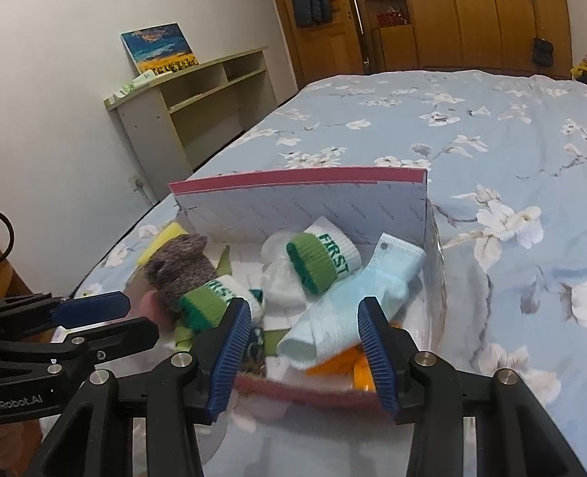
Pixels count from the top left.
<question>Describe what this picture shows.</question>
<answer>A black and blue gripper is held over an open box of socks and other soft items on a flowered bedspread, with a shelf and wooden furniture behind.</answer>
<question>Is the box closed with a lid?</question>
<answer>No, the box is open at the top.</answer>
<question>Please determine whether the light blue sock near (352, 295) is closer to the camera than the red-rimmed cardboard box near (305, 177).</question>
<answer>yes</answer>
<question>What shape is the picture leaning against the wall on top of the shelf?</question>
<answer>It is rectangular.</answer>
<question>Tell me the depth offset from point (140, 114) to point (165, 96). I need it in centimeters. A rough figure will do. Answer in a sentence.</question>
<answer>It's 21 cm deeper.</answer>
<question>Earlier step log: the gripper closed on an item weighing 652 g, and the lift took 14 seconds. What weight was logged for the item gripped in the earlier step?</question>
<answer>652 g</answer>
